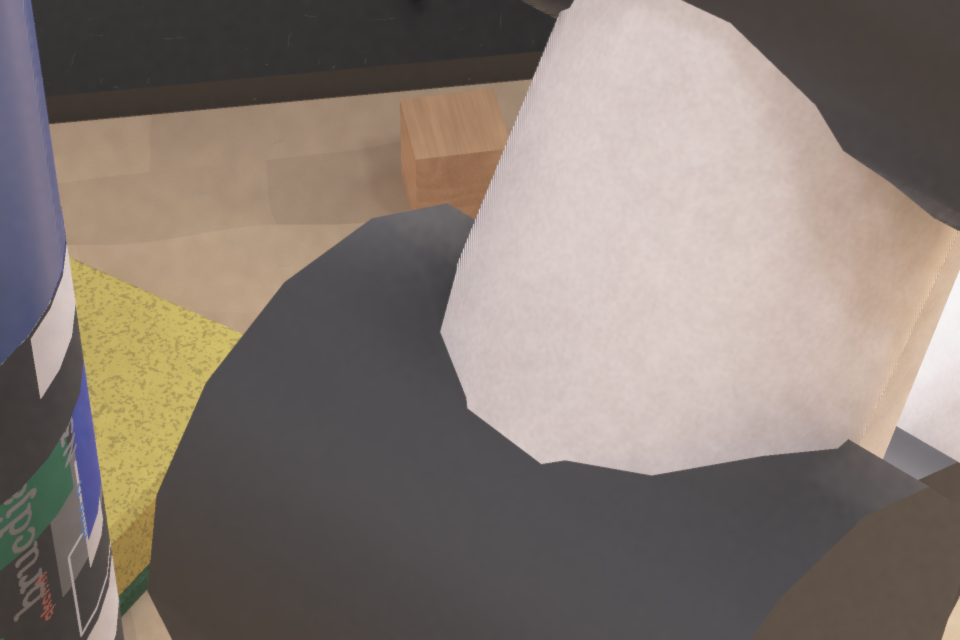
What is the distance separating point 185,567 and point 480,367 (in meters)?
0.050

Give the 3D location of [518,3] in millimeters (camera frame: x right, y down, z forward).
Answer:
(11, -86, 698)

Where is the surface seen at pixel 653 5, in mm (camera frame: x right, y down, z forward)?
(20, -37, 299)

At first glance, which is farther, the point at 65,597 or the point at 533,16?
the point at 533,16

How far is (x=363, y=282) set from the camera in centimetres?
33.1

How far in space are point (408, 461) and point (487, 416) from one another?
0.011 meters

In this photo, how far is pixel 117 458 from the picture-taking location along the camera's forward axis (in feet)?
1.805

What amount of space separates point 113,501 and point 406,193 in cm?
14.6

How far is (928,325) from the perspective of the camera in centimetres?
37.0

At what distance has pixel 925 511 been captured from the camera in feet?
1.043

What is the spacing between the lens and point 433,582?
0.309 m

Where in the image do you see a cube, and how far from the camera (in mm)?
[451, 148], 630 mm

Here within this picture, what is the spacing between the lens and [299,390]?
32.3 centimetres

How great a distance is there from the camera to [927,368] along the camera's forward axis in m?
0.449

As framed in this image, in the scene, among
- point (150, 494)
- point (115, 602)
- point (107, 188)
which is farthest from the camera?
point (107, 188)

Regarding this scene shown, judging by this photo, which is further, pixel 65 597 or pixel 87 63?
pixel 87 63

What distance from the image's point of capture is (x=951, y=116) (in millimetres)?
276

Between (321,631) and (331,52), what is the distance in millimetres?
380
